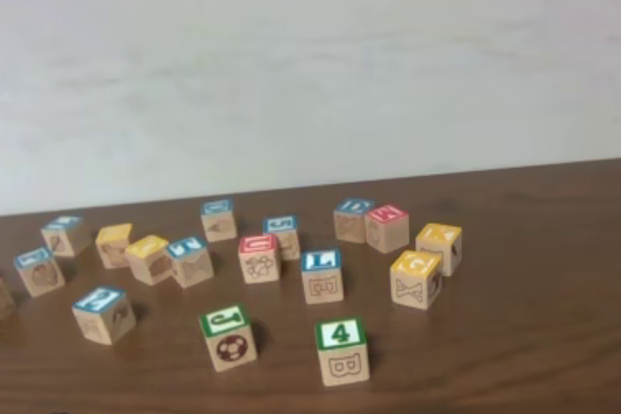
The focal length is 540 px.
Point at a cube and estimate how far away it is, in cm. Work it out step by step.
Location: (105, 317)
Endpoints: (80, 328), (129, 304)
Span in the image = sqrt((129 - 80)**2 + (328 - 304)**2) = 55 px
Physical span ~ 3.9 cm
Depth = focal length * physical span / span in the image = 540 * 3.9 / 55 = 38.3 cm
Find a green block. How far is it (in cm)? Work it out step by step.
Location: (339, 334)
Endpoints: (315, 338), (364, 330)
Span in the image = sqrt((364 - 315)**2 + (338 - 330)**2) = 50 px
Physical span ~ 3.1 cm
Depth = focal length * physical span / span in the image = 540 * 3.1 / 50 = 33.5 cm
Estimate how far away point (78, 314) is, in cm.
39.6
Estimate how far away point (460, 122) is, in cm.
58.3
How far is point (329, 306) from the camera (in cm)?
41.3
